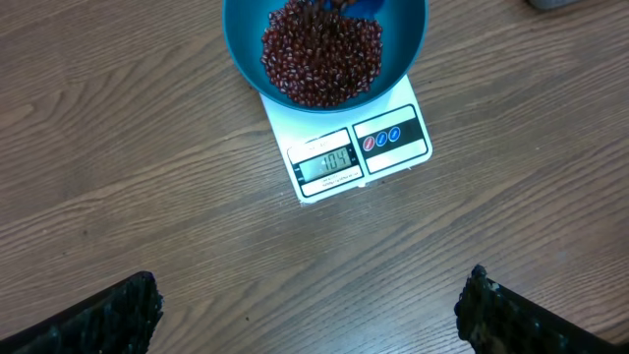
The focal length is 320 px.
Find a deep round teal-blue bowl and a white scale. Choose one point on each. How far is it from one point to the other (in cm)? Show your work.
Deep round teal-blue bowl: at (400, 15), depth ≈ 29.6 cm
White scale: at (346, 147), depth ≈ 33.6 cm
Gap in the image plane ≈ 12.9 cm
Depth gap = 33.6 − 29.6 = 4.0 cm
Straight-line distance = √(gap in the image plane² + depth gap²) = √(12.9² + 4.0²) = 13.5 cm
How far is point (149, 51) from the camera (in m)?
0.36
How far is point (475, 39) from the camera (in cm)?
35.8
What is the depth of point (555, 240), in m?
0.35
